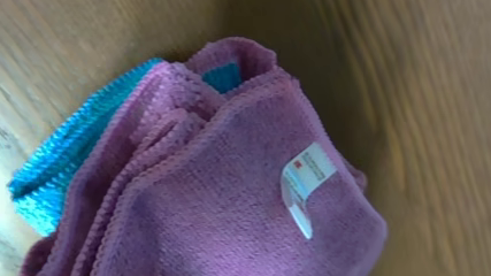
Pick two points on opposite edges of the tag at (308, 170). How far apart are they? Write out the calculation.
True size ≈ 3.2 cm
Opposite edges: (292, 216), (318, 145)
Size in pixels = √((318 - 292)² + (216 - 145)²) = 76 px
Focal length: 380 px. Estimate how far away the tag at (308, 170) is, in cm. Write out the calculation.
Depth = focal length · true size / size in pixels = 380 · 3.2 / 76 = 16.0 cm
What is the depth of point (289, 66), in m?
0.239
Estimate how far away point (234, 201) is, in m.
0.145
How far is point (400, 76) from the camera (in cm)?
27.1
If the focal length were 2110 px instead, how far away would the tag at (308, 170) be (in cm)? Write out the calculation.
Depth = focal length · true size / size in pixels = 2110 · 3.2 / 76 = 88.8 cm
